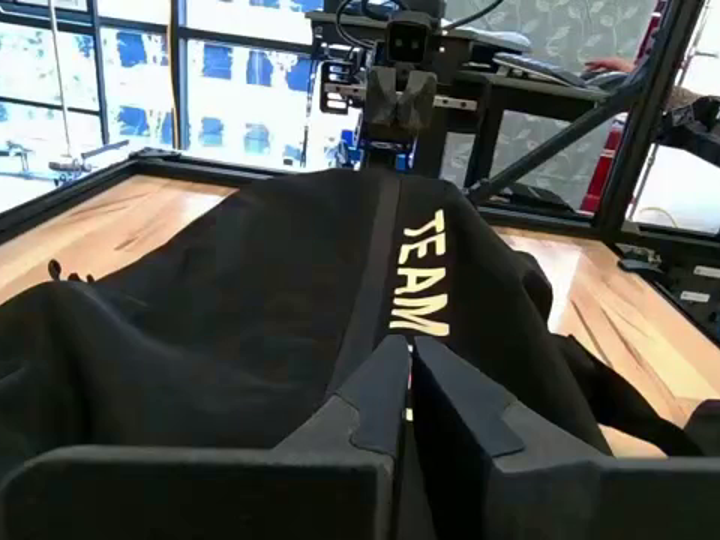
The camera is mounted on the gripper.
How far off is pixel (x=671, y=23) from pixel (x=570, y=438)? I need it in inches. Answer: approx 30.6 inches
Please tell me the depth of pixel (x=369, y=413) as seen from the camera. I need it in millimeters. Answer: Looks like 68 millimeters.
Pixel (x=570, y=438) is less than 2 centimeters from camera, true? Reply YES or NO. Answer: NO
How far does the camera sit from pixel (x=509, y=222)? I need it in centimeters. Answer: The depth is 87.9 centimeters.
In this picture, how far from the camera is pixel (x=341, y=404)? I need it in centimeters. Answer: Around 7.1 centimeters.
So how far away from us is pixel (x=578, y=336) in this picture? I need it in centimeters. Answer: 53.0 centimeters or so.
